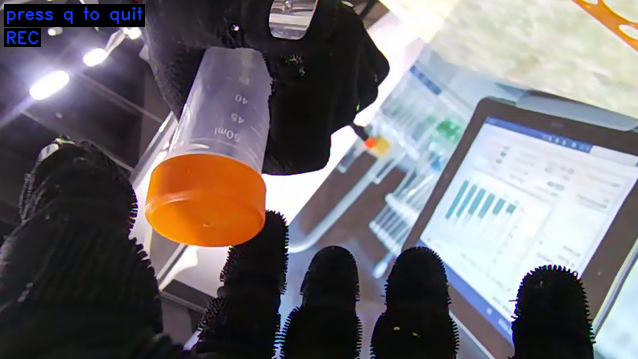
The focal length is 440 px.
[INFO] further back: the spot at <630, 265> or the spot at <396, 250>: The spot at <396, 250>
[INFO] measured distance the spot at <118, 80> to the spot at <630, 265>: 4643 mm
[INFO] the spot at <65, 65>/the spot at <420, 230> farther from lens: The spot at <65, 65>
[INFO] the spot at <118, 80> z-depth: 4373 mm
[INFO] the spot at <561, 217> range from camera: 646 mm
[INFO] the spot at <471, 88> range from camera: 932 mm
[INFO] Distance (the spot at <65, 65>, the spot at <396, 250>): 4415 mm
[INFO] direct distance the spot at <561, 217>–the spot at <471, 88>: 374 mm
